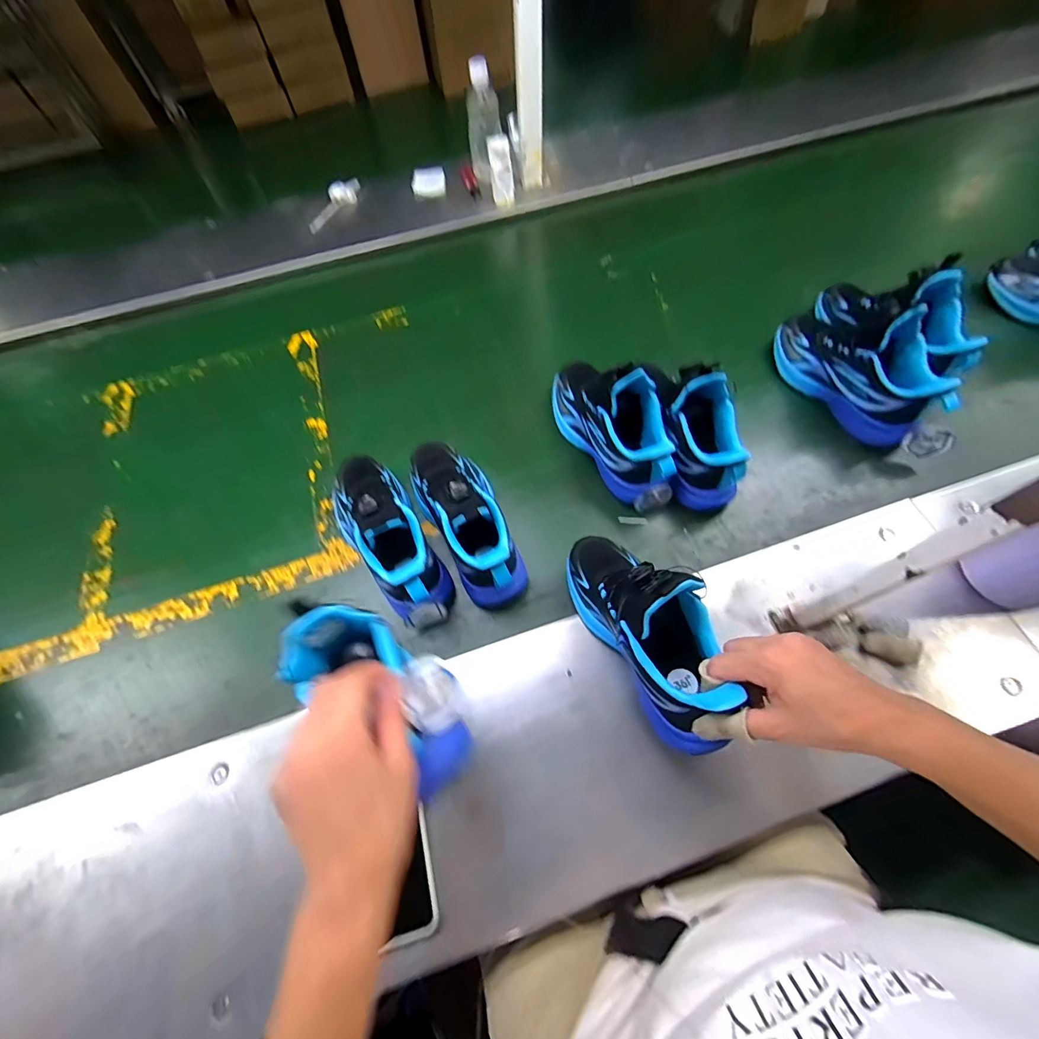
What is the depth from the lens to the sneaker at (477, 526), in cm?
52.8
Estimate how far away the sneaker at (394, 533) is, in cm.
52.7
